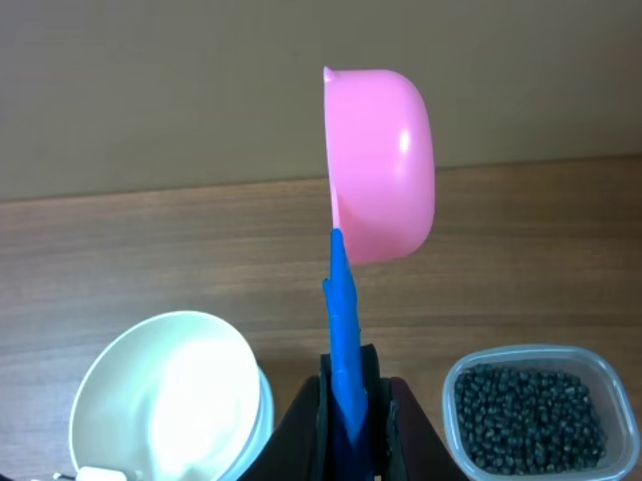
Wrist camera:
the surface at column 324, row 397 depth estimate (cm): 8.1
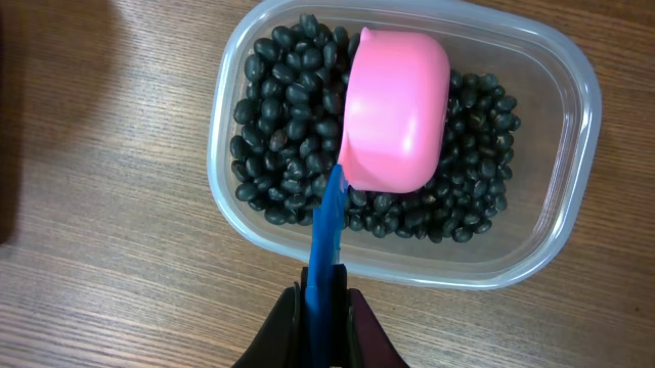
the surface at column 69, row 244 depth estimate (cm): 23.3
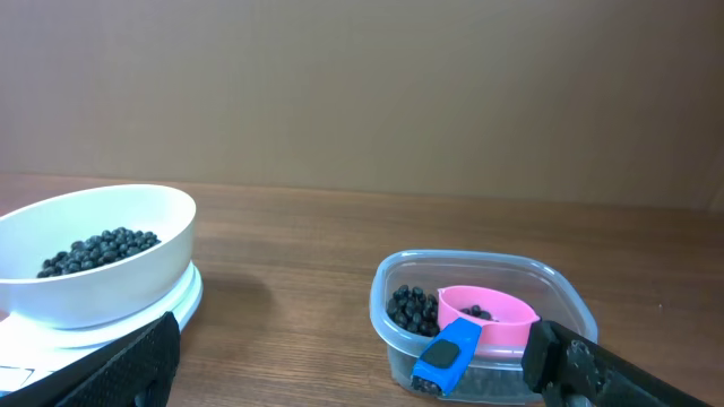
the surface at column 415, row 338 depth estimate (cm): 24.1
